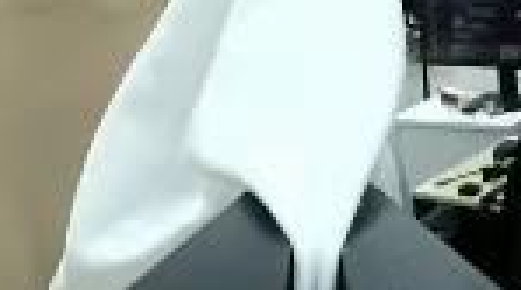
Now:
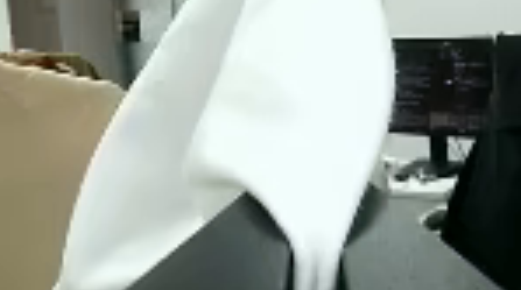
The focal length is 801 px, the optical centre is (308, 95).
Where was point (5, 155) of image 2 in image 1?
[92, 57]
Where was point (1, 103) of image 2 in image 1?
[87, 6]
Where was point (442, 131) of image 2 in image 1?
[511, 64]
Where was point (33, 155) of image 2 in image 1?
[118, 58]
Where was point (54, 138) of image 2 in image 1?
[137, 41]
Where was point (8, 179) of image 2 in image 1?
[96, 80]
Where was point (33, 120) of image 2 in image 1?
[117, 24]
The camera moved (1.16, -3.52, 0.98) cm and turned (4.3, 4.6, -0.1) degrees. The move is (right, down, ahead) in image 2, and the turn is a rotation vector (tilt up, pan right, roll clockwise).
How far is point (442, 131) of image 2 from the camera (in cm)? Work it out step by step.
In image 1: (511, 64)
Lens distortion: small
With the camera's turn undone = (511, 64) rotated by (-4.3, -4.6, 0.1) degrees = (444, 124)
Disparity in y = 124 - 131 = -7 px, too small to triangulate
Depth by eye ≈ 363.6 cm
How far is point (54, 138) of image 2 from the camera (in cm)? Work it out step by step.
In image 1: (137, 41)
Lens distortion: small
With the camera's turn undone = (137, 41) rotated by (-4.3, -4.6, 0.1) degrees = (69, 100)
Disparity in y = 100 - 138 = -38 px
Pixels from centre = 100 - 95 = 5 px
Depth = (focal length * move down - pixels from centre * move ahead) / disparity = (801 * (-3.52) - 5 * 0.98) / (-38) = (-2819.52 - 4.9) / (-38) = -2824.42 / (-38) = 74.3 cm
